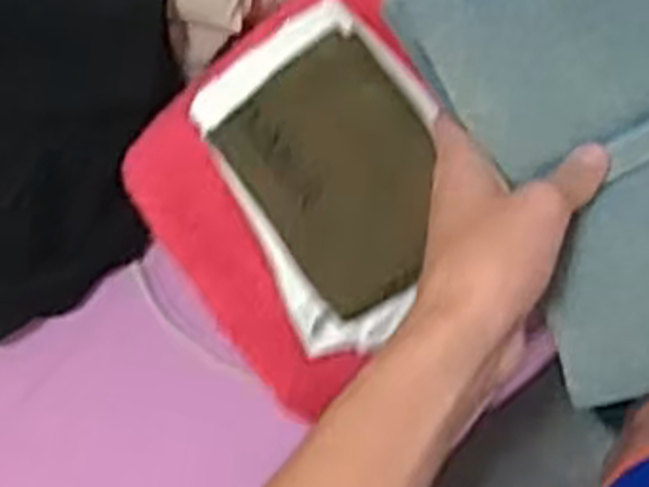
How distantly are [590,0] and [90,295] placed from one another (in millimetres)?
510

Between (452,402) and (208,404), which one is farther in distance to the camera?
(208,404)

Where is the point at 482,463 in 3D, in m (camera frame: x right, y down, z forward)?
(0.166, 0.230, 1.334)

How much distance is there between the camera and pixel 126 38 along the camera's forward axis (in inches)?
32.54

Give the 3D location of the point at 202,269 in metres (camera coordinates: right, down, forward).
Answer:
(-0.076, 0.016, 0.792)

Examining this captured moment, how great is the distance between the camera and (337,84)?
2.313 ft

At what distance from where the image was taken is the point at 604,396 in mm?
529

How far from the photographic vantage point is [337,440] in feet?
1.404

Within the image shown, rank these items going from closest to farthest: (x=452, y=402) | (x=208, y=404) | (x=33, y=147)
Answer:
(x=452, y=402) → (x=33, y=147) → (x=208, y=404)

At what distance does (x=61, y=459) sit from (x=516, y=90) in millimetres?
574

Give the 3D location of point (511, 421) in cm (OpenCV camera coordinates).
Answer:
(19.6, 18.6, 133.1)

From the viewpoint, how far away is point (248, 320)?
0.784 m

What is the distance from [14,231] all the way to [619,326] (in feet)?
1.573

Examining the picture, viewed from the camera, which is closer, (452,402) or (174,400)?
(452,402)

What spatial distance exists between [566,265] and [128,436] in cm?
50.9

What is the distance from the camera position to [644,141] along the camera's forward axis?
521mm

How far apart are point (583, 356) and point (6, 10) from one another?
1.534ft

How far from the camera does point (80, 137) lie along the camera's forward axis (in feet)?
2.745

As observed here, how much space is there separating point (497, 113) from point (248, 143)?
23.8 cm

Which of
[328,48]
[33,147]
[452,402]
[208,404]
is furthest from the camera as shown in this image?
[208,404]

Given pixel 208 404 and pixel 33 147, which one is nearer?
pixel 33 147

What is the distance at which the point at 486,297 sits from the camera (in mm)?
456

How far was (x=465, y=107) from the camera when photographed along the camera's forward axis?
528 mm
